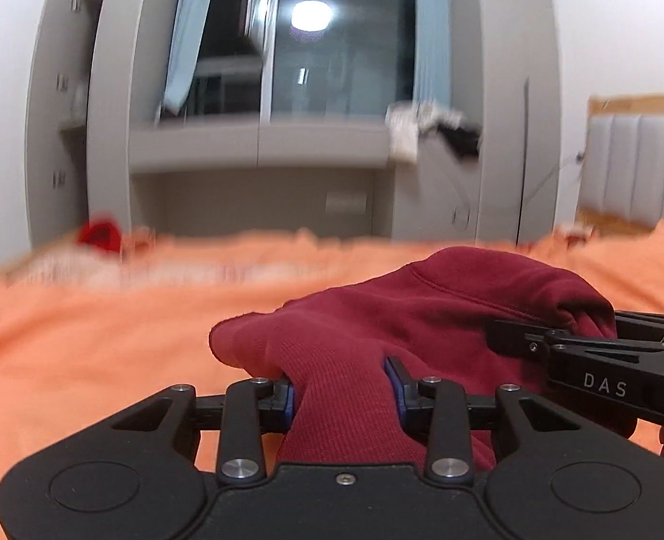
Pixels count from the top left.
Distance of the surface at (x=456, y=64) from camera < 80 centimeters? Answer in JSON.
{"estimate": false}
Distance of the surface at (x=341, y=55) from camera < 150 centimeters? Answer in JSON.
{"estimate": false}
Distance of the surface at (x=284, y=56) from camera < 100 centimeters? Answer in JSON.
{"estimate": false}
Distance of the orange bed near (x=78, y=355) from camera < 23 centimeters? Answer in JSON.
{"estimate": false}
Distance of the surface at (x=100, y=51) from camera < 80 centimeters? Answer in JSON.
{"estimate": false}
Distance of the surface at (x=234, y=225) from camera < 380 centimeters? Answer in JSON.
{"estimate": true}
